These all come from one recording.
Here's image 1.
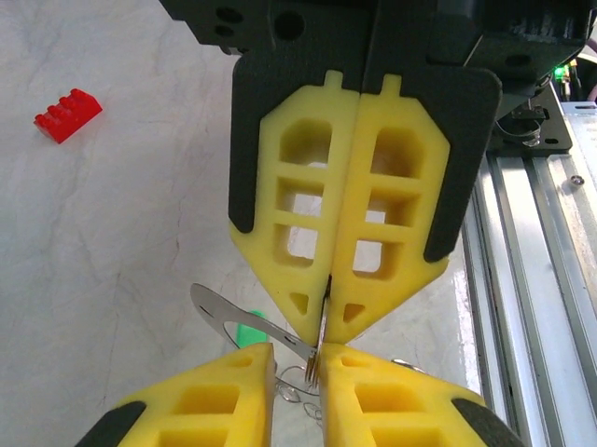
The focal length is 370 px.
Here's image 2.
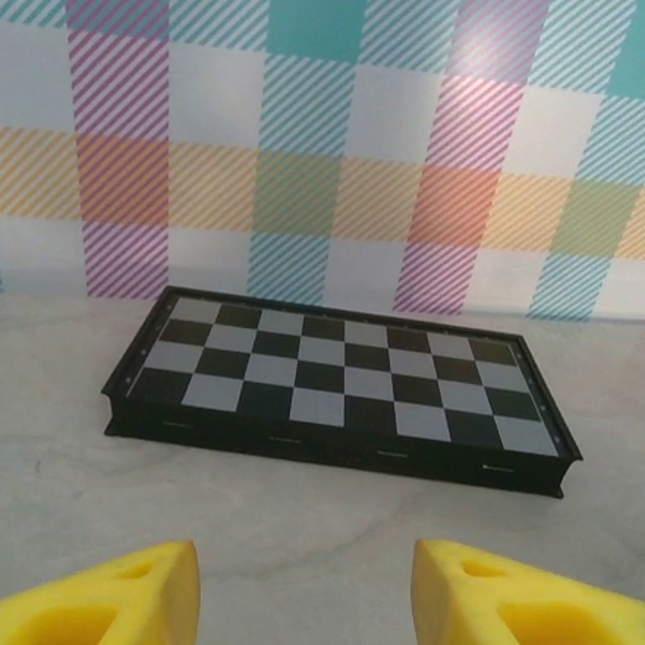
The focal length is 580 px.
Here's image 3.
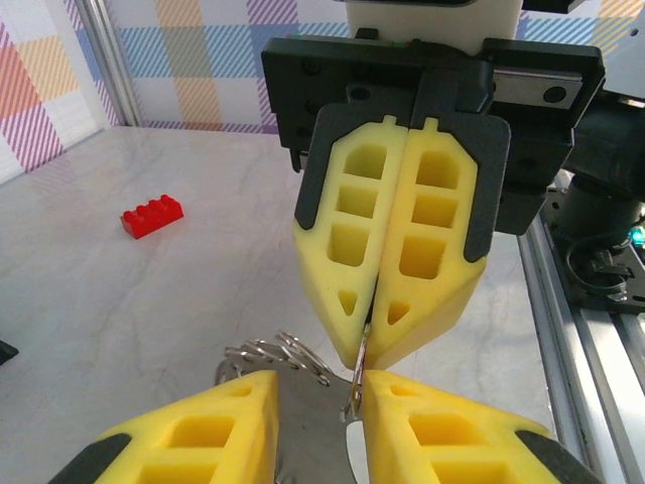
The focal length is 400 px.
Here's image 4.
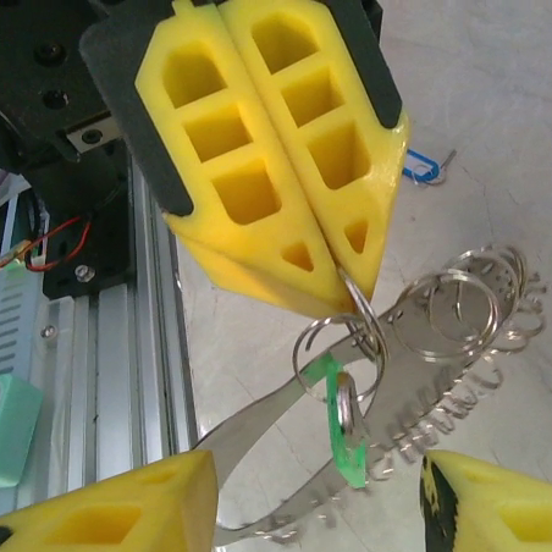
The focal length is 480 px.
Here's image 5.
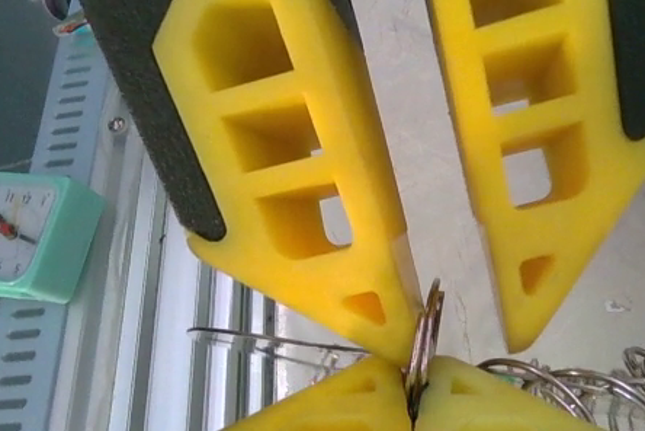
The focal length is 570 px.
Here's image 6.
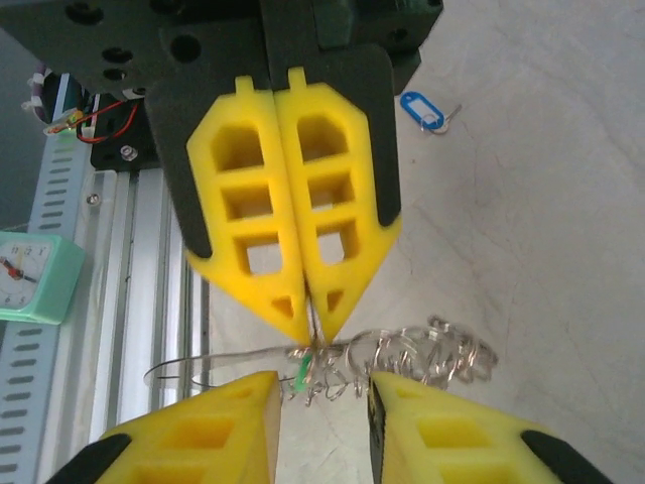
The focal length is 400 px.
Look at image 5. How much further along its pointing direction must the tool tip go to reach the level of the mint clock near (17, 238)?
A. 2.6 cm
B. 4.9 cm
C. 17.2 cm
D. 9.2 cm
C.
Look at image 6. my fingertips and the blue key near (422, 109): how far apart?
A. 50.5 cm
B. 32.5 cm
B.
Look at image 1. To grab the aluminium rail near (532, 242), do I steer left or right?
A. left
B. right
B.
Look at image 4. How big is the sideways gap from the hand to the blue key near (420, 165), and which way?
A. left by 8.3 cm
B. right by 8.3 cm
B.
